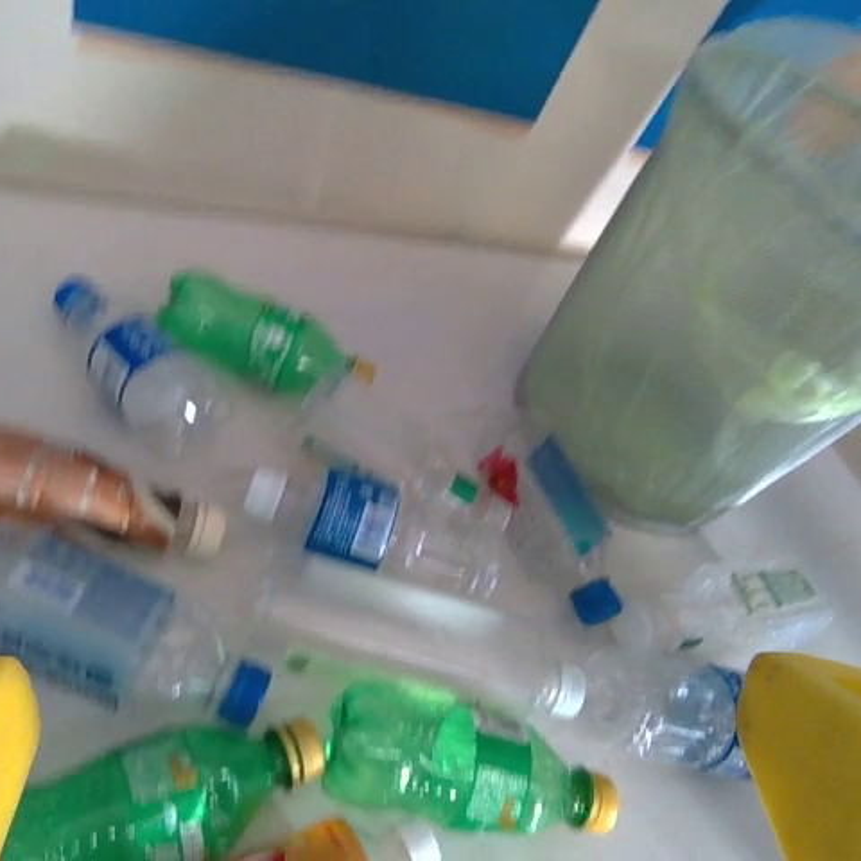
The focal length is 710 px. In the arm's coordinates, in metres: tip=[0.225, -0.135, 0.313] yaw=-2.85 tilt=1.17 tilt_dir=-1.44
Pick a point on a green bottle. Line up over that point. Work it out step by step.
Green bottle: pixel (463, 754)
Spot straight below the gripper: below the picture
Offset right in the picture: about 0.132 m
Offset up in the picture: about 0.066 m
Picture right, in the arm's axes = (cos(yaw), sin(yaw)) = (cos(-2.85), sin(-2.85)) = (-0.958, -0.287)
Picture up, in the arm's axes = (-sin(yaw), cos(yaw)) = (0.287, -0.958)
Move = offset right * picture right + offset up * picture up = 0.132 * (-0.958, -0.287) + 0.066 * (0.287, -0.958) = (-0.108, -0.101) m
New position = tip + move = (0.225, -0.135) + (-0.108, -0.101) = (0.117, -0.236) m
Length of the move = sqrt((-0.108)^2 + (-0.101)^2) = 0.148 m
Lined up before the move (within 0.02 m)? 0.148 >= 0.02, so no
